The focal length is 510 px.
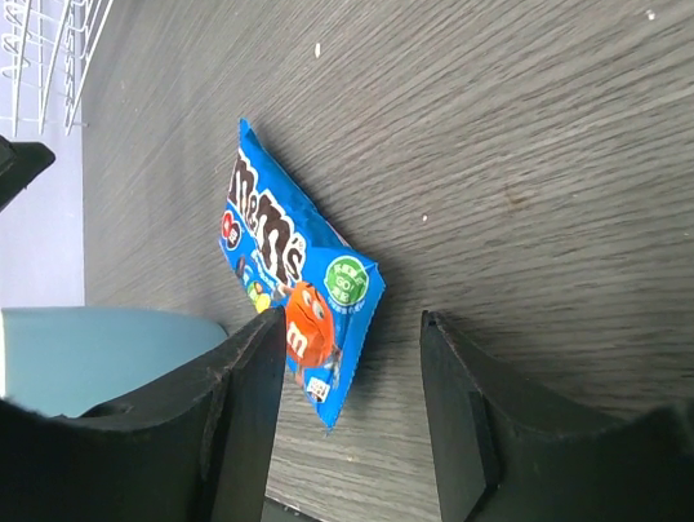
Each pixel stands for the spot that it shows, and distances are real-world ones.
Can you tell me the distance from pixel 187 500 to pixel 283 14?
22.0cm

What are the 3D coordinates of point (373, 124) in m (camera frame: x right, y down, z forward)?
(0.009, -0.048, 0.177)

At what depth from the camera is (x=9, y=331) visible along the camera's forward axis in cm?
21.3

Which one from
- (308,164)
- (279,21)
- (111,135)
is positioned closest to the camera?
(308,164)

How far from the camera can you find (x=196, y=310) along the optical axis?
1.048 ft

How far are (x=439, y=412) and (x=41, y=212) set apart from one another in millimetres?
722

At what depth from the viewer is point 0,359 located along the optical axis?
21.8 centimetres

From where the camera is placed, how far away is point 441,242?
149mm

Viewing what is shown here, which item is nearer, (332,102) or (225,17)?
(332,102)

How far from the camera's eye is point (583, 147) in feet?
0.373

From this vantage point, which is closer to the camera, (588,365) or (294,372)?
(588,365)

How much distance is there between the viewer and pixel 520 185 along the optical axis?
0.127 meters

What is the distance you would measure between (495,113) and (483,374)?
7.4 cm

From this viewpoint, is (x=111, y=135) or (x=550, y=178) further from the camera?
(x=111, y=135)

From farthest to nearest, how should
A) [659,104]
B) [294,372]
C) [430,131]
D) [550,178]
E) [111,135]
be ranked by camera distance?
[111,135]
[294,372]
[430,131]
[550,178]
[659,104]

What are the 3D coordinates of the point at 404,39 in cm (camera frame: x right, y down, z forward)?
(1.9, -7.2, 16.4)

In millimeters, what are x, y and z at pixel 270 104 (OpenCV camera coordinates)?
(-36, -74, 241)

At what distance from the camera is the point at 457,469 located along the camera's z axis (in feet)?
0.313

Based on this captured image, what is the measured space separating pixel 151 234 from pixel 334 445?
27.8 centimetres

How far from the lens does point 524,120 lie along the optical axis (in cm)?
12.7

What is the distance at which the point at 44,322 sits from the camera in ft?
0.741

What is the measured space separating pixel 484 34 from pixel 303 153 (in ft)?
0.318

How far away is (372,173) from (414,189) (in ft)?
0.077
